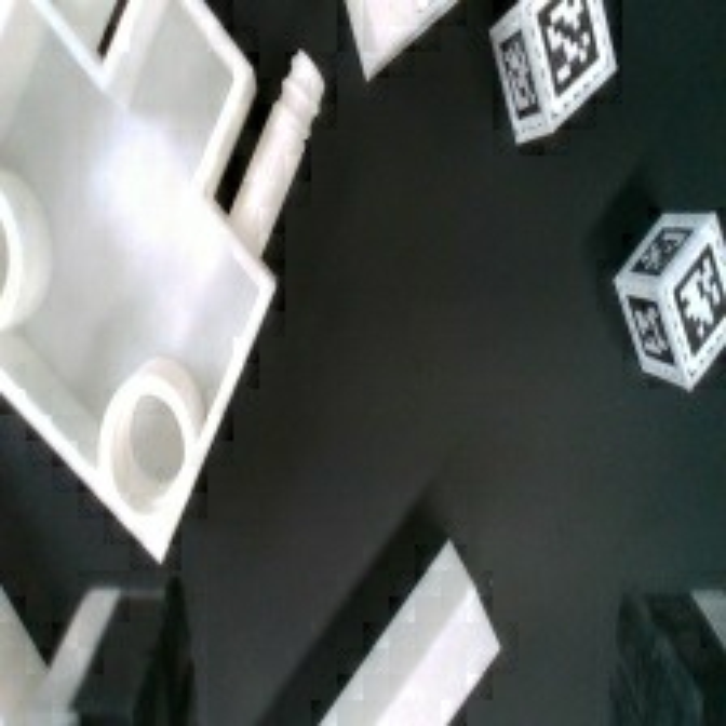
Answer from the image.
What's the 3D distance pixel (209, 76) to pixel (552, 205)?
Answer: Approximately 15.1cm
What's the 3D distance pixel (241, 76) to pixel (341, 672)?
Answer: Approximately 15.1cm
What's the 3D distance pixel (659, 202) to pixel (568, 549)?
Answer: Approximately 10.2cm
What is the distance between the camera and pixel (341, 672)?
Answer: Approximately 23.5cm
